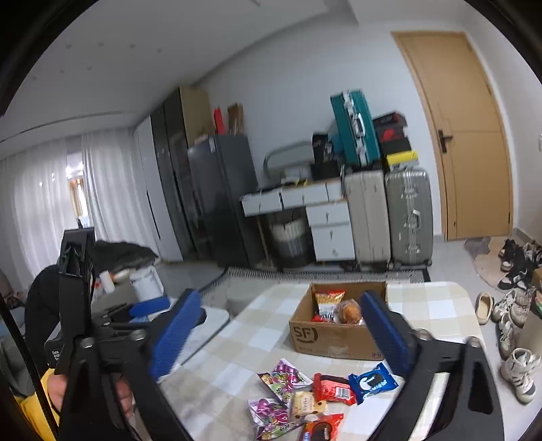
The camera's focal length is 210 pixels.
distance the box @ <334, 336> and the spot at <241, 194>
Give it in m. Number only.
1.92
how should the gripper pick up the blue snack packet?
Pinch it gently by an edge so the wrapper doesn't tear and the contents don't get crushed.
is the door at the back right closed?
yes, it's shut
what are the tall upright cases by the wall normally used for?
packing belongings for travel
Tell me if the spot at <140, 217> is nearer to the camera than 5 meters. (Y/N)
Y
What's the camera's distance to the spot at <173, 106>? Give it in m. Number only.
2.01
The spot at <277, 102> and the box @ <334, 336>: which one is nearer to the camera?
box @ <334, 336>
